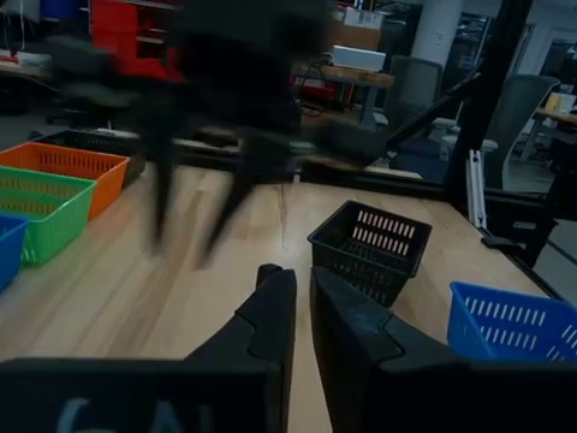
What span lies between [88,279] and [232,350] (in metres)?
0.376

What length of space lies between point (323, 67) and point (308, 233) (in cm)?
202.4

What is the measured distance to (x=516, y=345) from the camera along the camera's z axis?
1.255 ft

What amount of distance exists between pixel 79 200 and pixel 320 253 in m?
0.281

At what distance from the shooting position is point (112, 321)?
334 millimetres

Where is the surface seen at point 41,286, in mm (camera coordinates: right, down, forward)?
(-234, 67, 356)

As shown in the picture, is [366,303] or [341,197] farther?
[341,197]

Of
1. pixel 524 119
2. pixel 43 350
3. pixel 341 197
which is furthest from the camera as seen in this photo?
pixel 524 119

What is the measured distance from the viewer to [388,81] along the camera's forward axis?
90.48 inches

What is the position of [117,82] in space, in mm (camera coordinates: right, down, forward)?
(-95, -74, 211)

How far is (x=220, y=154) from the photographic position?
31.35 inches

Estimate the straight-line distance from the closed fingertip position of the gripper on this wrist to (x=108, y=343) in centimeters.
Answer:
26.6

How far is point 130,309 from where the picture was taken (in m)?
0.351

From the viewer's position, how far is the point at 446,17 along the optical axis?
396.2cm

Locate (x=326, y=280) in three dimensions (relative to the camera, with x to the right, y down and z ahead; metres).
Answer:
(0.009, 0.016, 0.094)

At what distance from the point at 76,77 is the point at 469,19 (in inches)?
184.88

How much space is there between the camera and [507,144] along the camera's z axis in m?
2.064

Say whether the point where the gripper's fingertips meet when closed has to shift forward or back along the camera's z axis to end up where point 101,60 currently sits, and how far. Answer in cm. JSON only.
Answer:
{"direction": "forward", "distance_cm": 9.5}

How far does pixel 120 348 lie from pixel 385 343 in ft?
0.985

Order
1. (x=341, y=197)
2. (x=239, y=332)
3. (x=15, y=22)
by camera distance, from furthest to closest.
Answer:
1. (x=15, y=22)
2. (x=341, y=197)
3. (x=239, y=332)

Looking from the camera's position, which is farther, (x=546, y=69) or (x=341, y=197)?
(x=546, y=69)

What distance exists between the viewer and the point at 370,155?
221 mm

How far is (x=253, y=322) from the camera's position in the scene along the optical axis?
71 mm

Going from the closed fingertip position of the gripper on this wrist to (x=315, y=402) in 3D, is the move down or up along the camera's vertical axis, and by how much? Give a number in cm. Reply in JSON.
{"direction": "down", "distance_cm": 12.3}

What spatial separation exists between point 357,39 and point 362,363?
2.867 meters

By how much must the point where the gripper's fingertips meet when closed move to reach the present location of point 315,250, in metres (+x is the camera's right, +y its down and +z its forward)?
(0.023, 0.018, 0.320)

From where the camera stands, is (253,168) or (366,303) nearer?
(366,303)
